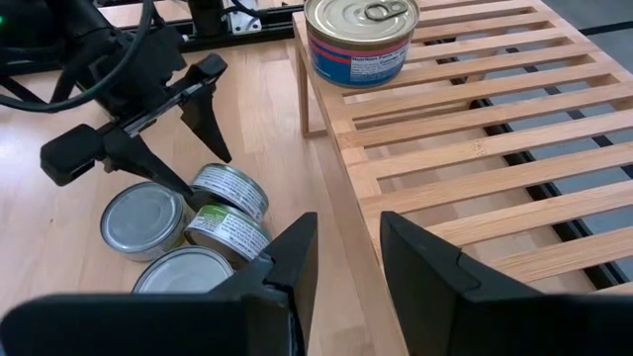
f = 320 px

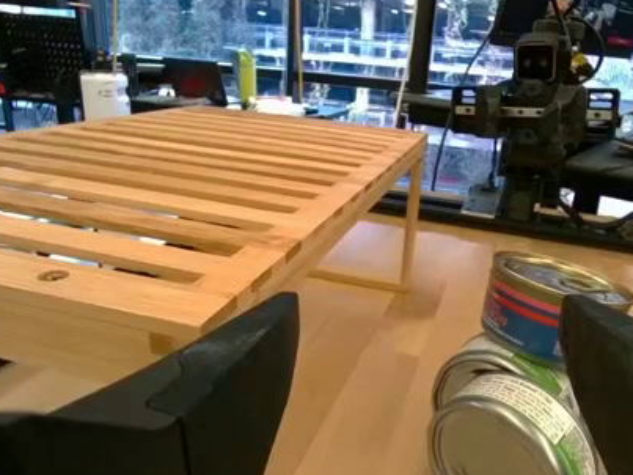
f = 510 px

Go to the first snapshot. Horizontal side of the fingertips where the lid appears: left
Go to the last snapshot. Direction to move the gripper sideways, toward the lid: right.
